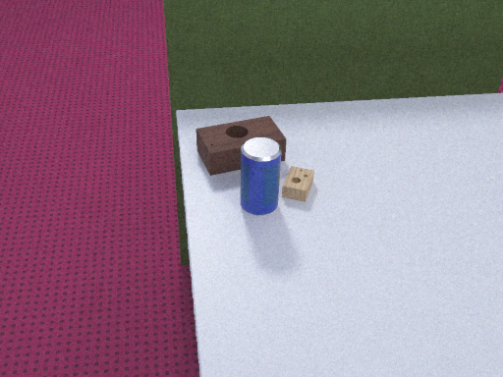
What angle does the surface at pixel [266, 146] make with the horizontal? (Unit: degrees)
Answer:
0 deg
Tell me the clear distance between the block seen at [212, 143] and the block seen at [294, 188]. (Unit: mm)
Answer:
50 mm
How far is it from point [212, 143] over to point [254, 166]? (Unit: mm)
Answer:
172 mm
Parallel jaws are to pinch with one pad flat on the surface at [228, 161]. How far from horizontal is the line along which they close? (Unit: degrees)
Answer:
0 deg
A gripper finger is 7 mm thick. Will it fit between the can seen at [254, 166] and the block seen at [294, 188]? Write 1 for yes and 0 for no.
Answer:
1
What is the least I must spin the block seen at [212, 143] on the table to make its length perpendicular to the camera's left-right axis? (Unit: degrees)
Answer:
69 deg
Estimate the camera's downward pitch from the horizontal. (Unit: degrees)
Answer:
38 deg
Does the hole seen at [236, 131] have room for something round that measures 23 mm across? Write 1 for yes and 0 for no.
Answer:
1
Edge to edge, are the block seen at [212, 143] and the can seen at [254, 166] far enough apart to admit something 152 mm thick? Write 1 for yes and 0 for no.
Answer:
0
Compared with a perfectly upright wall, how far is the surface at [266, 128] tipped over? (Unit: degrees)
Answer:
90 deg
